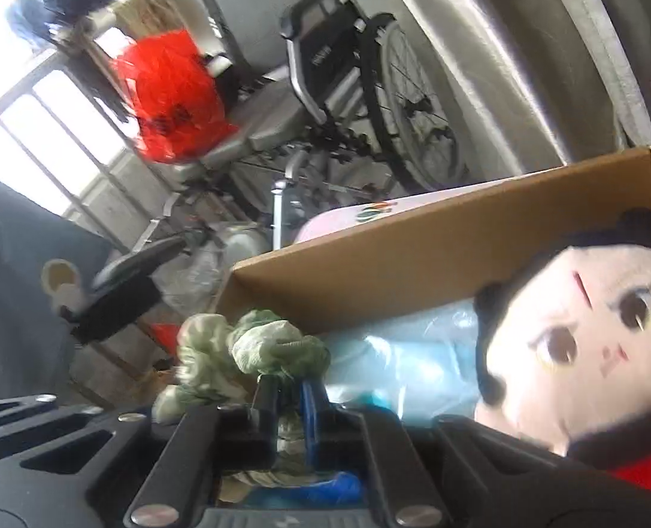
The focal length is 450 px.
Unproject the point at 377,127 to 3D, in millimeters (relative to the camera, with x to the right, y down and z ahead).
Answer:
(139, -356, 1133)

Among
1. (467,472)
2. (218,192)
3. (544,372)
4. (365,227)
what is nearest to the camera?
(467,472)

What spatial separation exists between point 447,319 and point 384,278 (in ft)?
0.226

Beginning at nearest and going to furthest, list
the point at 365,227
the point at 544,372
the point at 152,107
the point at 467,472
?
the point at 467,472, the point at 544,372, the point at 365,227, the point at 152,107

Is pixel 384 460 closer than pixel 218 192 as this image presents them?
Yes

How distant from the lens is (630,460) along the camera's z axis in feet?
0.587

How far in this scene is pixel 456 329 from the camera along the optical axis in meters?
0.382

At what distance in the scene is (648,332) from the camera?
19.1 cm

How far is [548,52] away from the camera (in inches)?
26.07

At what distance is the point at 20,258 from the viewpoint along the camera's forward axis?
1.244 meters

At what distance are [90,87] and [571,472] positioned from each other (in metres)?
2.102

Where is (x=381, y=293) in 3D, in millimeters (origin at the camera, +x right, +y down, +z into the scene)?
(51, 26, 407)

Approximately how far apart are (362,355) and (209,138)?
37.67 inches

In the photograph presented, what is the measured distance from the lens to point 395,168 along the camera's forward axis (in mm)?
1210

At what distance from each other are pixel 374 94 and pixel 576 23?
0.634m

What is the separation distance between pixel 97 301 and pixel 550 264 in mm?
962

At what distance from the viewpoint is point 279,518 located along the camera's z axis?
0.061 meters

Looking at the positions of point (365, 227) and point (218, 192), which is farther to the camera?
point (218, 192)

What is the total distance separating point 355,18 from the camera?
4.027 feet

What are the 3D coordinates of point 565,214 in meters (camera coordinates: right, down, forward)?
(0.184, -0.040, 0.307)

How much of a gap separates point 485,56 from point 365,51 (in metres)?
0.587

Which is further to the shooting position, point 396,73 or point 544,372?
point 396,73

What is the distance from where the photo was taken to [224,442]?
9.3 centimetres
